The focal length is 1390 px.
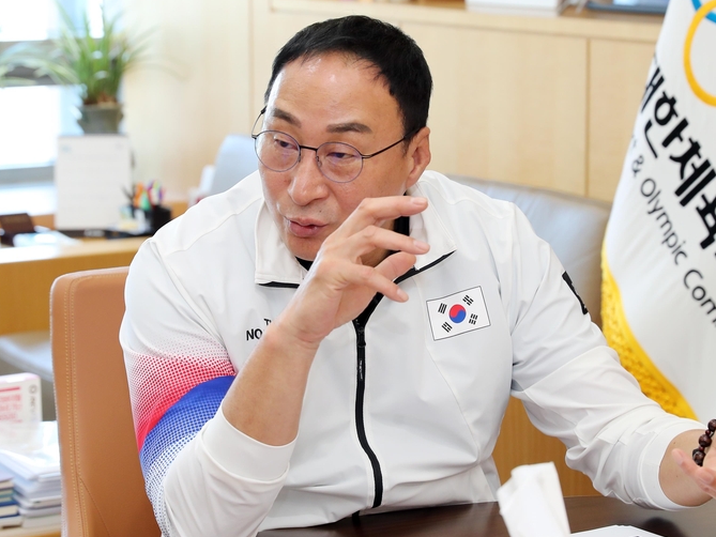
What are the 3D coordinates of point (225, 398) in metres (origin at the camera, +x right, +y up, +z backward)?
(-0.13, -0.13, -1.39)

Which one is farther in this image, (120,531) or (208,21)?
(208,21)

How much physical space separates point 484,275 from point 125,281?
1.44 ft

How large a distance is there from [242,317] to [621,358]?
1.24 m

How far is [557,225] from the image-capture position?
3011 millimetres

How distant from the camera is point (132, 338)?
5.18 feet

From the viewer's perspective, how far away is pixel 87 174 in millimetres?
4220

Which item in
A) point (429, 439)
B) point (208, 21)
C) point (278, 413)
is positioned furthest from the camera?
point (208, 21)

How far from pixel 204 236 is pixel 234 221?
0.04 meters

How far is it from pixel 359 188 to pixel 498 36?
1977mm

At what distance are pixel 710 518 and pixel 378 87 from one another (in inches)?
23.7

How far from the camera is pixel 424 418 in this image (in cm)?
164

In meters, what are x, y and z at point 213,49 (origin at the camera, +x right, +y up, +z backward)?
(-0.47, 0.72, -4.52)

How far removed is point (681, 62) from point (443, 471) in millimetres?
1146

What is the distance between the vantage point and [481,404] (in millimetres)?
1666

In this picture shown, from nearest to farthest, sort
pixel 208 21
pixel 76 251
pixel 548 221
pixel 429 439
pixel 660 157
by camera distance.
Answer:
pixel 429 439 < pixel 660 157 < pixel 548 221 < pixel 76 251 < pixel 208 21

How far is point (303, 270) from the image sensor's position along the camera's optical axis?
1628mm

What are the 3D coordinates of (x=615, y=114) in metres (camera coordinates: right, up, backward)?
(0.58, 0.35, -3.13)

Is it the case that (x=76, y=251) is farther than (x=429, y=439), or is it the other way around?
(x=76, y=251)

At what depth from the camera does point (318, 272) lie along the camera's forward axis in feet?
4.44

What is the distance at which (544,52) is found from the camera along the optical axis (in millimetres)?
3313

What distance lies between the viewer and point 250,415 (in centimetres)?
137

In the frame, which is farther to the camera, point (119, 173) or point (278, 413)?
point (119, 173)
